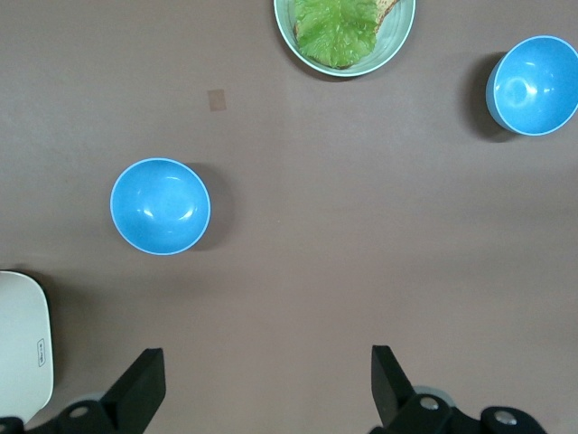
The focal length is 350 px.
### i need the depth for the spot at pixel (x=178, y=127)
(Unit: inches)
20.4

### i need the depth for the spot at pixel (x=219, y=376)
(Unit: inches)
23.0

### i need the depth for the spot at pixel (x=276, y=226)
(Unit: inches)
21.7

